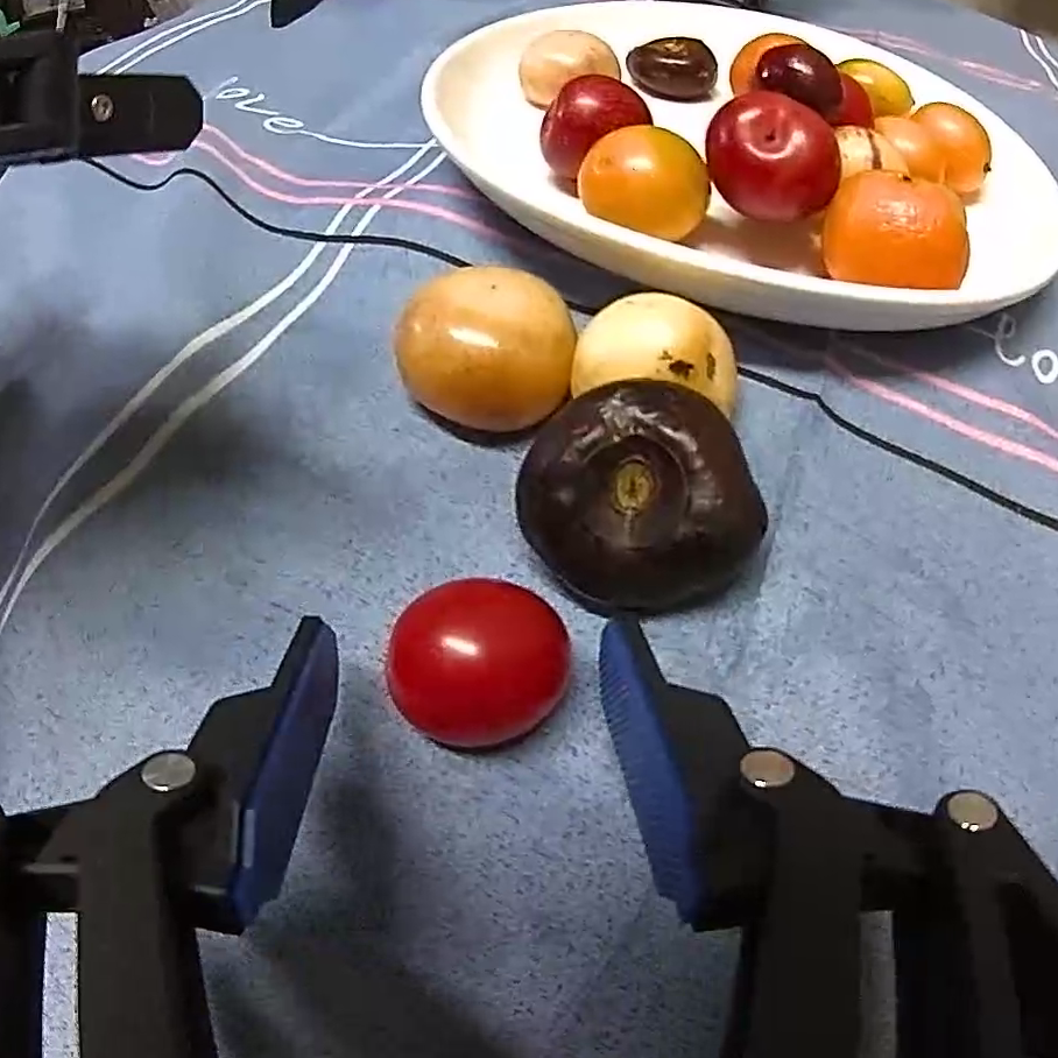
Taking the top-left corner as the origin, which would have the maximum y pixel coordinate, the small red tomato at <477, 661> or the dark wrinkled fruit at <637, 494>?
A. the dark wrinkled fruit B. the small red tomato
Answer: B. the small red tomato
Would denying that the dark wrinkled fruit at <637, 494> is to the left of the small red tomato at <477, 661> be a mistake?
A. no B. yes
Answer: A. no
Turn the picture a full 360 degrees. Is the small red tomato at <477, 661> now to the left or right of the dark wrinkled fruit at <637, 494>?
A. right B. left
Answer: B. left
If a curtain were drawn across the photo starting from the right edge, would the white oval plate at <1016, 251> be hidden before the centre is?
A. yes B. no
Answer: A. yes
